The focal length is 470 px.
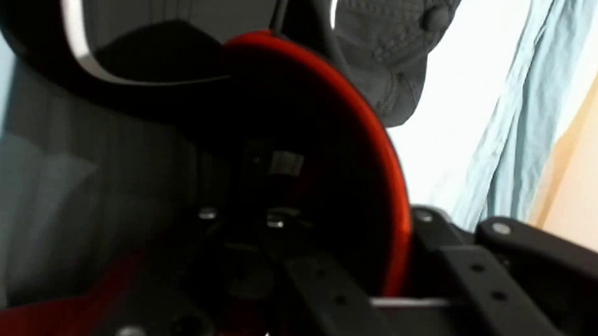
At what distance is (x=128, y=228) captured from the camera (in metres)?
0.221

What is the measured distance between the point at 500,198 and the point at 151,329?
56.04 inches

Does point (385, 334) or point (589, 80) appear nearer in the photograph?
point (385, 334)

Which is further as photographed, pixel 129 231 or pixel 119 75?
pixel 129 231

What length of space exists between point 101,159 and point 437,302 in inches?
5.96

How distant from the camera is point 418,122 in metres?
0.607

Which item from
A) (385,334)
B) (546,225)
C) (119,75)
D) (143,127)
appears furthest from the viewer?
(546,225)

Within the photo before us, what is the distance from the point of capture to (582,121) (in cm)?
155.4

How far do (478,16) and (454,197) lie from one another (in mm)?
423

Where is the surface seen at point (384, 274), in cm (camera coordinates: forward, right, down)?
(11.9, 2.1, 2.6)

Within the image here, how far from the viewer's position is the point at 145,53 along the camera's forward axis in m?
0.154

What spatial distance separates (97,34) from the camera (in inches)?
5.60

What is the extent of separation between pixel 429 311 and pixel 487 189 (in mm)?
1348

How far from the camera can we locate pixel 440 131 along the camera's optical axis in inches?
28.47

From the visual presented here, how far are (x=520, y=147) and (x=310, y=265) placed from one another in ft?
4.533

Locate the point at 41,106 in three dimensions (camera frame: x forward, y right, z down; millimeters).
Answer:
(167, -94, -23)

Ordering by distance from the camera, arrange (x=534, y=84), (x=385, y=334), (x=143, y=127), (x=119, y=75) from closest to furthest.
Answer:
(x=385, y=334)
(x=119, y=75)
(x=143, y=127)
(x=534, y=84)

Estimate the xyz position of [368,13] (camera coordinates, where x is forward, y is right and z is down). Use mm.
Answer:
(231, 34, -76)

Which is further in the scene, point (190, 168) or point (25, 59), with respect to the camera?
point (190, 168)

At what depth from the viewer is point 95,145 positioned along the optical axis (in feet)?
0.627

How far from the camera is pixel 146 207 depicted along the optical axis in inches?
8.81

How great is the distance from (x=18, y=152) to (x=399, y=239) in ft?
0.450

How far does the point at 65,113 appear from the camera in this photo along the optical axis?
175 millimetres
